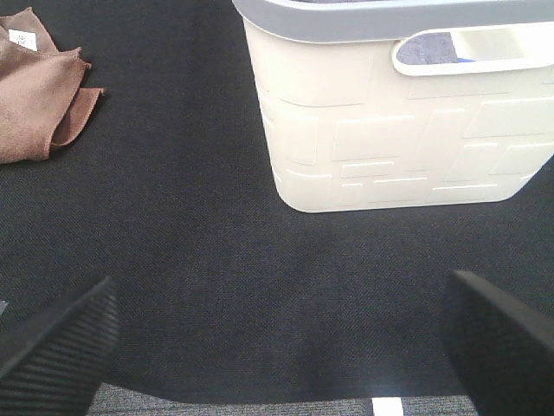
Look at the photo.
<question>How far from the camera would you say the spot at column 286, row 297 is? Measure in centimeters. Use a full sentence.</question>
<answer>The spot at column 286, row 297 has a depth from the camera of 34.9 centimeters.</answer>
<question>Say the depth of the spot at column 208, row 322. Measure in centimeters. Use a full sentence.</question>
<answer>The spot at column 208, row 322 appears at a camera distance of 33.9 centimeters.</answer>
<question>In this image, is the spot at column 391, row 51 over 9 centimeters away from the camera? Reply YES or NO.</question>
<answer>YES</answer>
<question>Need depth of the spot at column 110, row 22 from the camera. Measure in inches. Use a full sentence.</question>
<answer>Along the camera's viewing axis, the spot at column 110, row 22 is 21.6 inches out.</answer>
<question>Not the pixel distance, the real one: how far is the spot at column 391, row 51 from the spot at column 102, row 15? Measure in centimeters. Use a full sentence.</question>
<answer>distance from the spot at column 391, row 51 to the spot at column 102, row 15 is roughly 46.3 centimeters</answer>
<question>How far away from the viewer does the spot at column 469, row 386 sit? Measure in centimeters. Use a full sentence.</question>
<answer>From the viewpoint of this photo, the spot at column 469, row 386 is 9.8 centimeters away.</answer>
